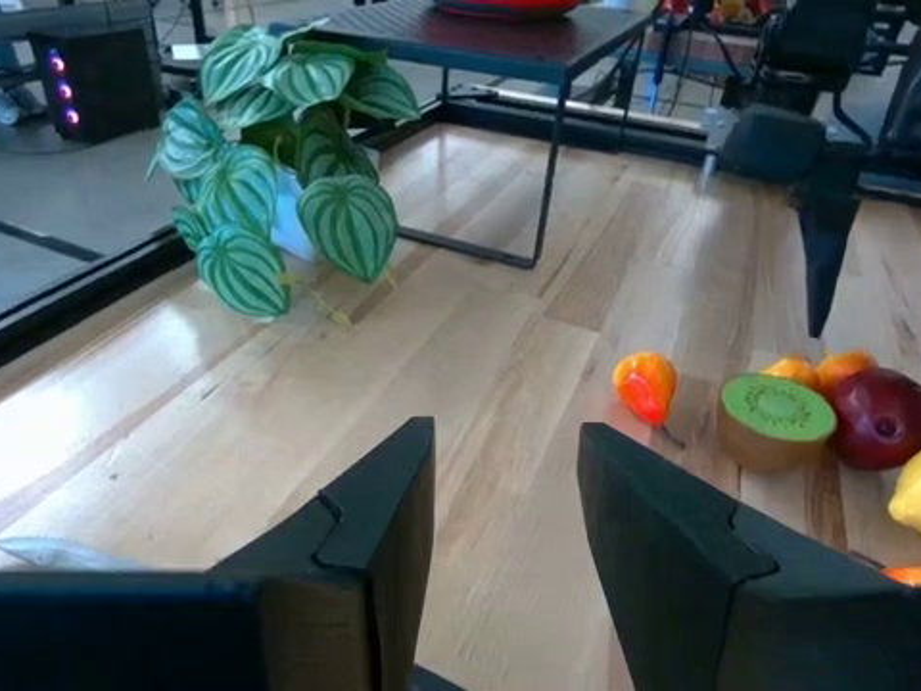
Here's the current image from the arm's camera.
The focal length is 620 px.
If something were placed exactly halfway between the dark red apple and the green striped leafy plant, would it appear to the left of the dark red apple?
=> yes
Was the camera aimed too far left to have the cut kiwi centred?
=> yes
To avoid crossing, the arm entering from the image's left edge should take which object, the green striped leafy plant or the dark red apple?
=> the green striped leafy plant
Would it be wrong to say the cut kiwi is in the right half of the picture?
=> no
